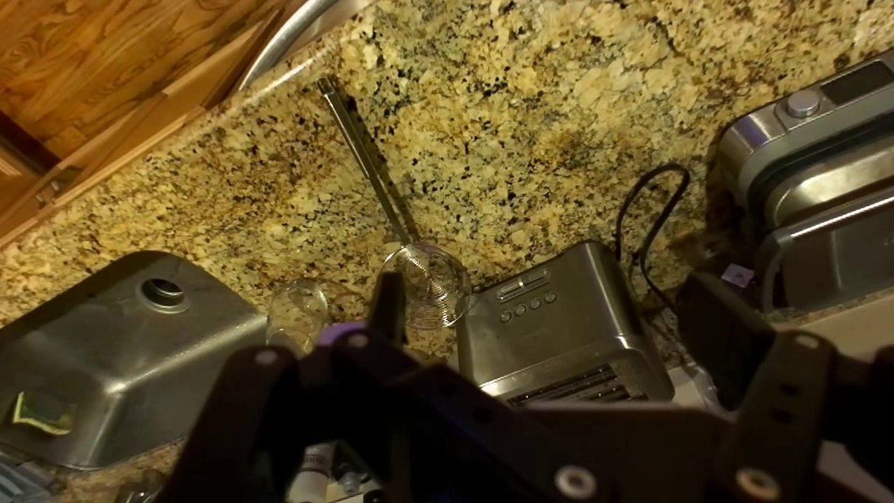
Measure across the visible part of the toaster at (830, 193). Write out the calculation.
Real span ≈ 27.1 cm
Endpoints: (799, 90), (861, 294)
Span in pixels = sqrt((861 - 799)^2 + (294 - 90)^2) = 213 px
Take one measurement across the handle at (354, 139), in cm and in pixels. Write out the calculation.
Real span ≈ 25.4 cm
Endpoints: (323, 78), (408, 243)
Span in pixels = sqrt((408 - 323)^2 + (243 - 78)^2) = 186 px
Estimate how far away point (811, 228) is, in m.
0.511
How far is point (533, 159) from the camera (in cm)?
67.9
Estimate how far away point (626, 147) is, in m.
0.674
